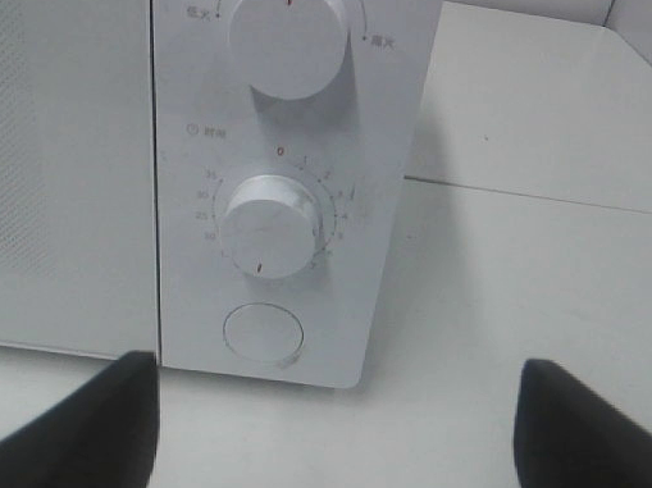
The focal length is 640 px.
Q1. does the gripper need to shift left to line up with the round door button
[A] Yes
[B] No
A1. A

Q2. How far ahead of the fingertips is the round door button, measured along the gripper's pointing direction?
[A] 0.145 m
[B] 0.254 m
A2. A

